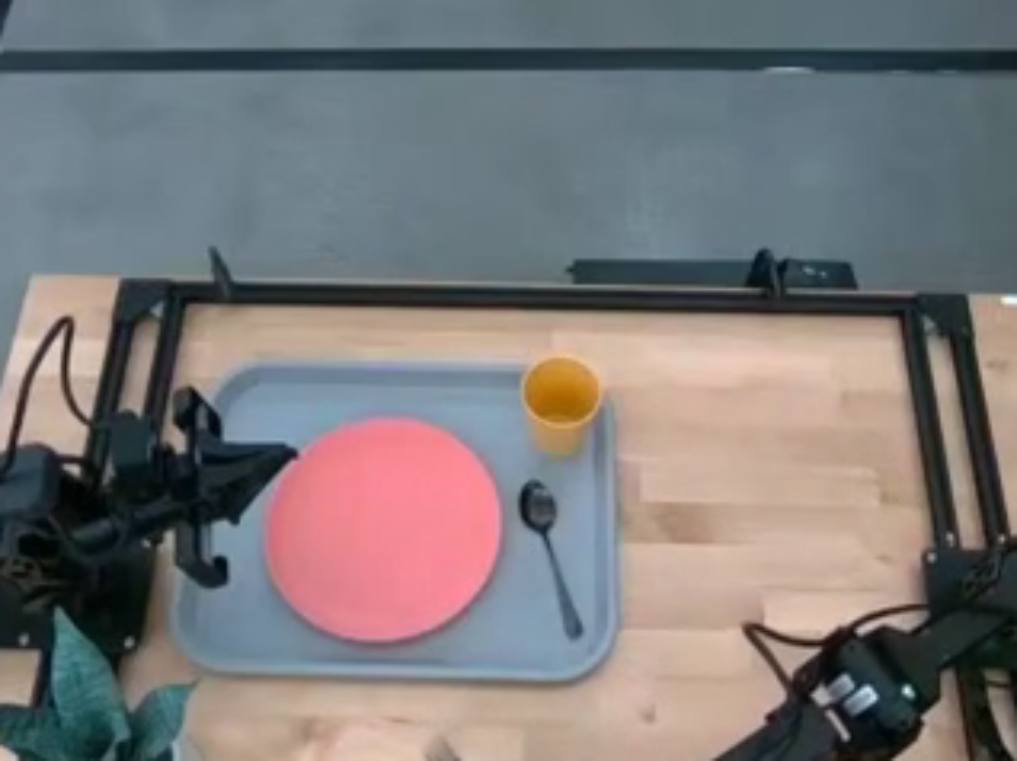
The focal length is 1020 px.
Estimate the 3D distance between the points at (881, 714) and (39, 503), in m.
0.645
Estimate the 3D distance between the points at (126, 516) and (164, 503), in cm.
3.8
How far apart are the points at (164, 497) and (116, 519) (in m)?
0.052
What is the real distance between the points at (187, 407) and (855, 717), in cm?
59.2
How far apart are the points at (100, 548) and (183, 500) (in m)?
0.085
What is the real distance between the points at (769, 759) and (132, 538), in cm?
53.1
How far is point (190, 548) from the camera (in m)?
0.781
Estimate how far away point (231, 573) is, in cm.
82.7
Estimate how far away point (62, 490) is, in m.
0.785
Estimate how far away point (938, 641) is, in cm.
81.8
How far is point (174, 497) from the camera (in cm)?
81.8
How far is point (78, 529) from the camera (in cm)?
81.1
